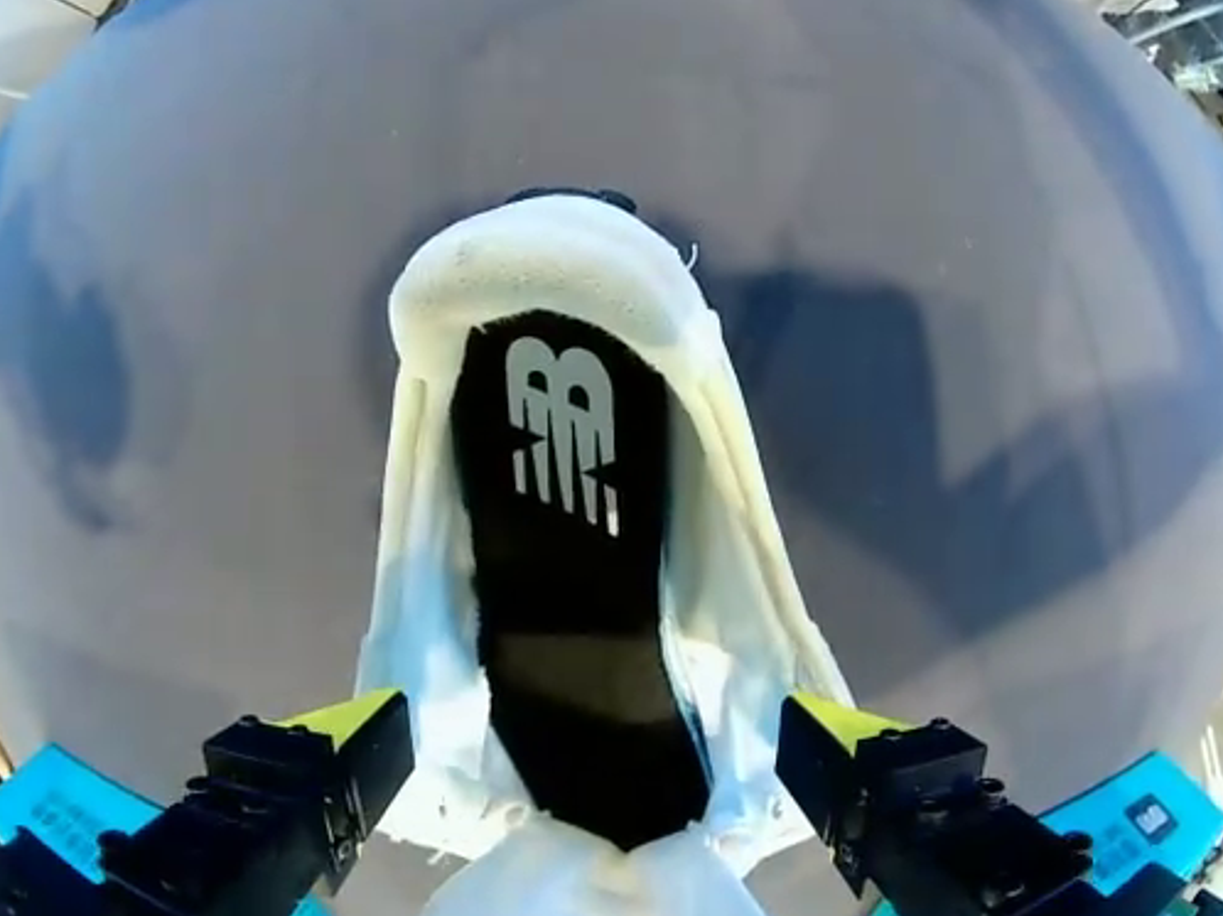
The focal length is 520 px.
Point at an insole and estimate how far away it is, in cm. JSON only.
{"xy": [561, 411], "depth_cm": 13.9}
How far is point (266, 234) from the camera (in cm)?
16.4
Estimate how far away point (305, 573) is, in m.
0.197
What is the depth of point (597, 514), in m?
0.146
